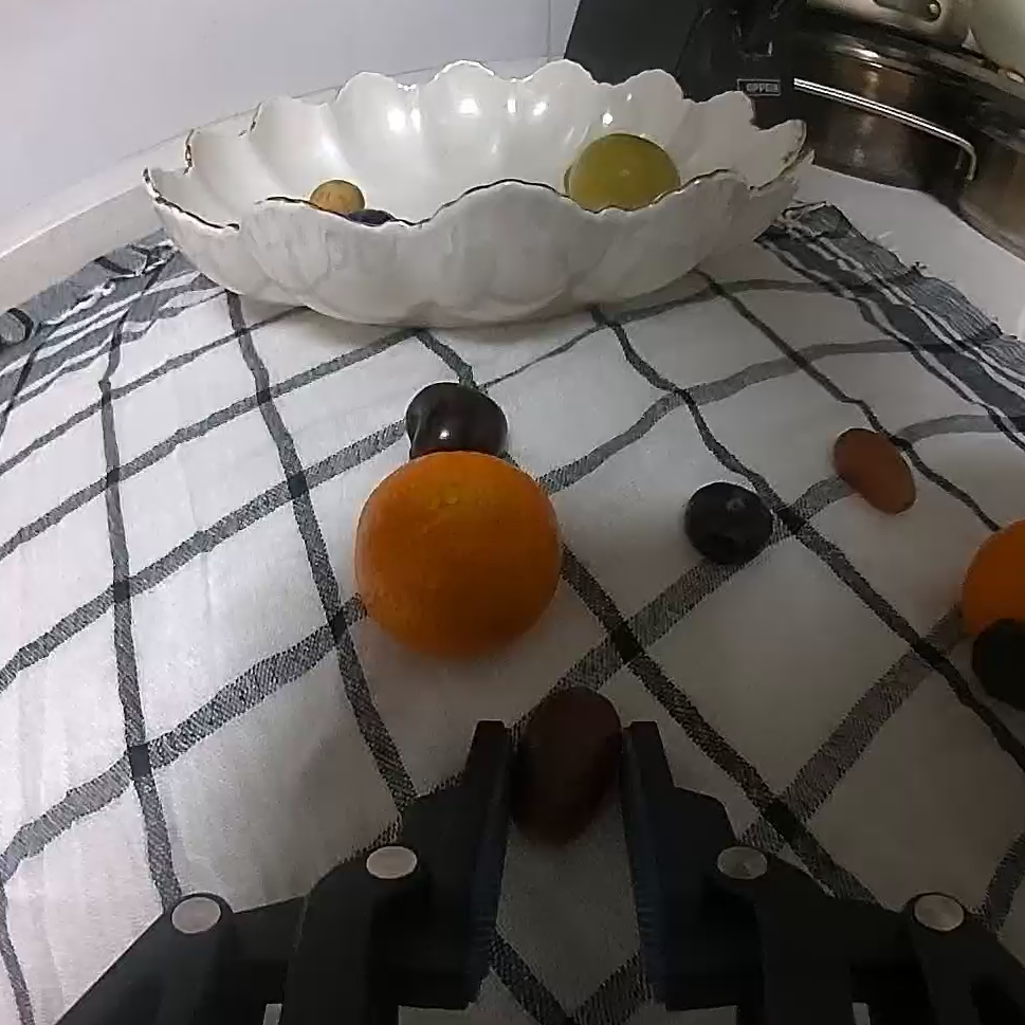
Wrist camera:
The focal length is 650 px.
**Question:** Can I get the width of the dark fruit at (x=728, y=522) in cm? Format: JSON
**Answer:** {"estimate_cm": 2.2}

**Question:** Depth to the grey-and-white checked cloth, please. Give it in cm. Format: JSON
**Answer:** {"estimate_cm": 13.6}

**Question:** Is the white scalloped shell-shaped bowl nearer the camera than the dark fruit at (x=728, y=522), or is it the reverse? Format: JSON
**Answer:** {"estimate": "dark fruit"}

